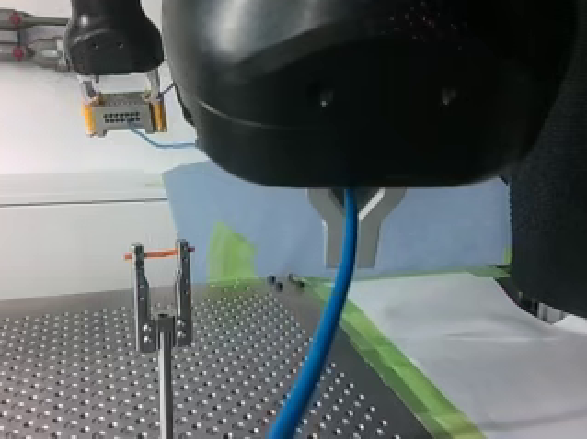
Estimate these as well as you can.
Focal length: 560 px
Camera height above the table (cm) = 26.1
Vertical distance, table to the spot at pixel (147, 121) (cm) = 22.5
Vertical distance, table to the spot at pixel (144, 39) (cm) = 28.8
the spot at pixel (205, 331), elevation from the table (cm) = 0.0
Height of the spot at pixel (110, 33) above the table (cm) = 29.0
